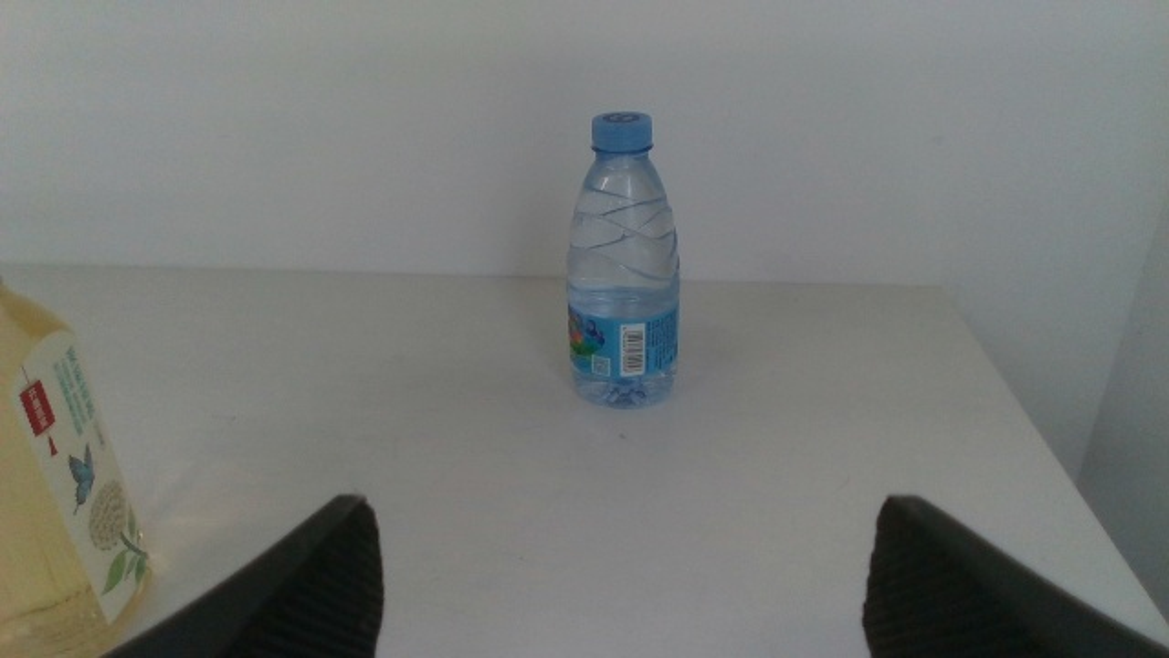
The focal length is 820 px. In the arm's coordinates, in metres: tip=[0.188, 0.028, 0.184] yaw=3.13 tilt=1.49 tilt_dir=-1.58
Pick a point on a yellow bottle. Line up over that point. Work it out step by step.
Yellow bottle: pixel (55, 477)
Where the gripper would land: below the picture
Error right in the picture ~ -0.200 m
Error up in the picture ~ 0.155 m
Picture right, in the arm's axes = (cos(yaw), sin(yaw)) = (cos(3.13), sin(3.13)) = (-1.000, 0.012)
Picture up, in the arm's axes = (-sin(yaw), cos(yaw)) = (-0.012, -1.000)
Move = error right * picture right + error up * picture up = -0.200 * (-1.000, 0.012) + 0.155 * (-0.012, -1.000) = (0.198, -0.157) m
New position = tip + move = (0.188, 0.028) + (0.198, -0.157) = (0.386, -0.129) m
Distance to move = sqrt(0.198**2 + (-0.157)**2) = 0.253 m
Lined up before moving (within 0.02 m)? 0.253 >= 0.02, so no
